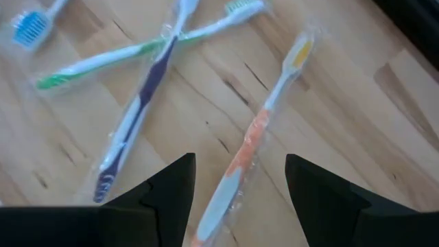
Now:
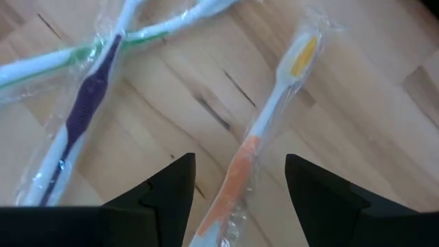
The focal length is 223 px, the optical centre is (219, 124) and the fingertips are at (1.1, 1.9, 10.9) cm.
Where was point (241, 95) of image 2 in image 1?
[257, 80]
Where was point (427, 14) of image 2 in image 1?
[392, 26]
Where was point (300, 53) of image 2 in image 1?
[299, 51]
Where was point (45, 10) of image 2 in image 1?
[118, 18]
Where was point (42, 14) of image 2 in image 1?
[116, 20]
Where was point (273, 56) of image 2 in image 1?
[280, 53]
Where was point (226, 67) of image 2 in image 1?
[246, 61]
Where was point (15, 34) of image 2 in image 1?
[98, 34]
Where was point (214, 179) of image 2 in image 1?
[236, 139]
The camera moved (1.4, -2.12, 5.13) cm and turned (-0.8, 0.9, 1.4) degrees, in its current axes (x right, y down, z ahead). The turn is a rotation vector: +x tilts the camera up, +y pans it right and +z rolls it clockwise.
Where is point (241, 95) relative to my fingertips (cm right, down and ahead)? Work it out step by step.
Match in image 1: (257, 80)
Lens distortion: small
Corrected for the turn = (257, 80) rotated by (0.8, -0.9, -1.4) degrees = (252, 76)
Disparity in y = 76 - 95 = -19 px
Pixels from centre = 76 - 124 = -48 px
Depth = (focal length × move down - pixels from centre × move ahead) / disparity = (223 × (-2.12) - (-48) × 5.13) / (-19) = (-472.76 - (-246.24)) / (-19) = -226.52 / (-19) = 11.9 cm
Right of the camera = (x - centre x) × depth / focal length = (241 - 219) × 11.9 / 223 = 1.2 cm
Down from the camera = (y - centre y) × depth / focal length = (95 - 124) × 11.9 / 223 = -1.5 cm
From the fingertips = (right, down, depth) - fingertips = (1.2, -1.5, 11.9) - (1.1, 1.9, 10.9) = (0.1, -3.4, 1.0) cm
Would the fingertips close on that exact spot? no
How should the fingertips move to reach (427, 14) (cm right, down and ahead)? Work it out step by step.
Match in image 1: (392, 26)
Lens distortion: small
Corrected for the turn = (392, 26) rotated by (0.8, -0.9, -1.4) degrees = (385, 19)
Disparity in x = 385 - 427 = -42 px
Pixels from centre = 385 - 219 = 166 px
Depth = (focal length × move right - pixels from centre × move ahead) / disparity = (223 × 1.4 - 166 × 5.13) / (-42) = (312.2 - 851.58) / (-42) = -539.38 / (-42) = 12.8 cm
Right of the camera = (x - centre x) × depth / focal length = (427 - 219) × 12.8 / 223 = 11.9 cm
Down from the camera = (y - centre y) × depth / focal length = (14 - 124) × 12.8 / 223 = -6.3 cm
From the fingertips = (right, down, depth) - fingertips = (11.9, -6.3, 12.8) - (1.1, 1.9, 10.9) = (10.8, -8.2, 1.9) cm
Would the fingertips close on that exact spot? no
